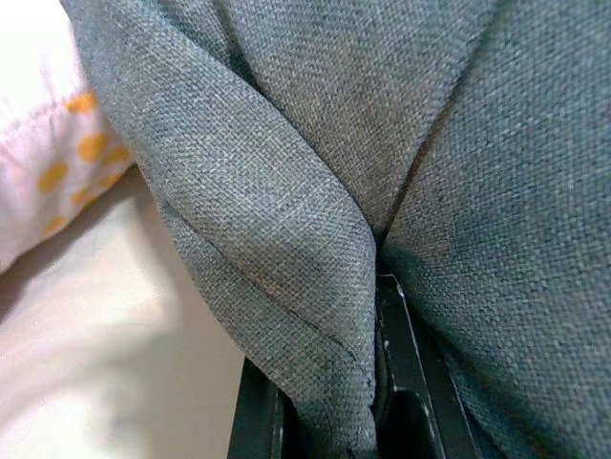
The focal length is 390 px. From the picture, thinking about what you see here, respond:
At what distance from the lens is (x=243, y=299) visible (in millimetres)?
65

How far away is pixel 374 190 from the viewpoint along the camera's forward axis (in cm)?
7.0

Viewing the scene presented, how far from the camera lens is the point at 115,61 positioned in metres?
0.07

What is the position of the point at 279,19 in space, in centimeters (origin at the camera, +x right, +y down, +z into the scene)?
(-0.5, -3.5, 6.4)

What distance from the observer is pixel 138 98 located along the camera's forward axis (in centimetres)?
7.0

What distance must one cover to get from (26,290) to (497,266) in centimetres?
25.4

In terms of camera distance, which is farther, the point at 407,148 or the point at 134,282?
the point at 134,282

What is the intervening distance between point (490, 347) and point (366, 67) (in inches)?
1.95

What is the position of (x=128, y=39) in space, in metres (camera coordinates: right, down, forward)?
(-0.033, -0.035, 0.071)

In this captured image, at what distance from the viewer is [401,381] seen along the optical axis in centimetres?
6.3

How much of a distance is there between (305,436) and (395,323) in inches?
0.99

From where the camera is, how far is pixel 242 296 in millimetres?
65

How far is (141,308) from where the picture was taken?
22.0cm

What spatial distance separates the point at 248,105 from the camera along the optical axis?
67 millimetres

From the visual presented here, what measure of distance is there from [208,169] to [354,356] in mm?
38

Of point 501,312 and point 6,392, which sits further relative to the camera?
point 6,392

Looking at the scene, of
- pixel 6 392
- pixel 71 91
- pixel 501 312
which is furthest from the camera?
pixel 6 392

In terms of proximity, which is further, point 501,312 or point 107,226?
point 107,226

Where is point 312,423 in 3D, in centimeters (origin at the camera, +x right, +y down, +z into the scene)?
(0.1, 3.2, 6.3)

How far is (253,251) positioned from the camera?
0.06 meters

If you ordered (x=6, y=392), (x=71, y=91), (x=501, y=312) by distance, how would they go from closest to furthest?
(x=501, y=312) < (x=71, y=91) < (x=6, y=392)
